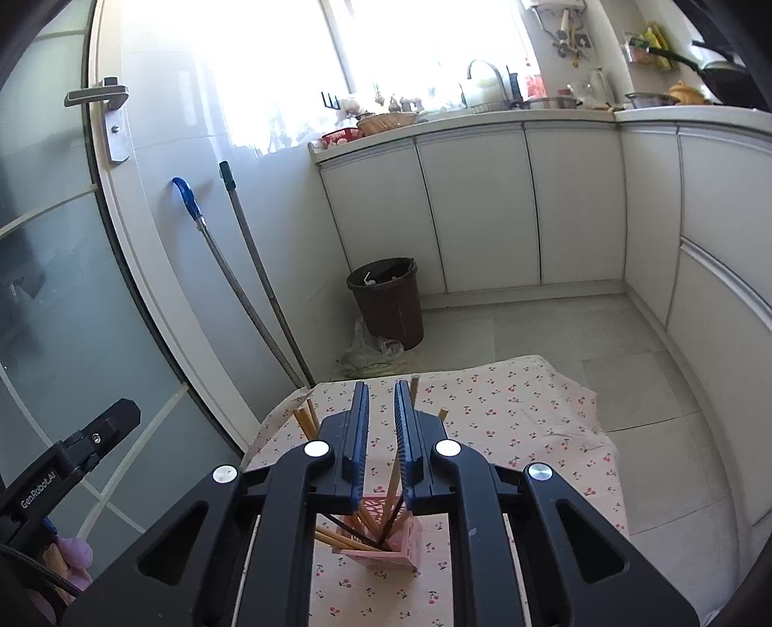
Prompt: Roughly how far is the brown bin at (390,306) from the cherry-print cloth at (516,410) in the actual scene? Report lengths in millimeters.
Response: 632 mm

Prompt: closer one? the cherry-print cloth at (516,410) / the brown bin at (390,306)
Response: The cherry-print cloth

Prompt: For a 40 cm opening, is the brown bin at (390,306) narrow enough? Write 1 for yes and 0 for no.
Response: 1

